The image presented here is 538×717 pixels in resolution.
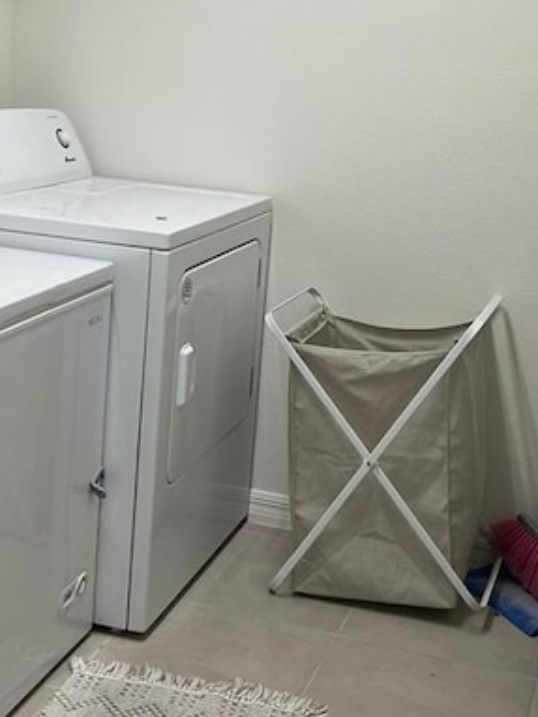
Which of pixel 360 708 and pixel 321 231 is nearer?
pixel 360 708

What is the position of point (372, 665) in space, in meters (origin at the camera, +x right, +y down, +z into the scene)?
(0.23, 0.67, 2.65)

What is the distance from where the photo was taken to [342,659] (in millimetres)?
2669

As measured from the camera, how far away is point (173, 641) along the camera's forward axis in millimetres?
2699

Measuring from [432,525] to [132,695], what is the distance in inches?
31.7

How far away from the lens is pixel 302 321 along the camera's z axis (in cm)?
308

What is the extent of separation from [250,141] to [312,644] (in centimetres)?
129

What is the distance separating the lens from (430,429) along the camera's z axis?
110 inches

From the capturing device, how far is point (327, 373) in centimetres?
278

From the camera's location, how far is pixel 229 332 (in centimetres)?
292

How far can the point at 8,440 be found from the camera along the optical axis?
2184mm

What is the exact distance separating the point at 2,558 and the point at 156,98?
4.66 feet

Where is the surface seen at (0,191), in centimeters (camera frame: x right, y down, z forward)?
(-64, -40, 278)

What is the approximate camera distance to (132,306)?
2501mm

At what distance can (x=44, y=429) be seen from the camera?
231cm

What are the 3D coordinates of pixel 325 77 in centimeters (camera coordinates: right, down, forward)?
(15, -73, 298)

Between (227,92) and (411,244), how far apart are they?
0.64 m

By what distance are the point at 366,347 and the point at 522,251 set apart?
1.55 ft

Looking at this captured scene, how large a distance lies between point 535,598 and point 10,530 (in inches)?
53.7

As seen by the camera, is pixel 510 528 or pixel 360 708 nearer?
pixel 360 708
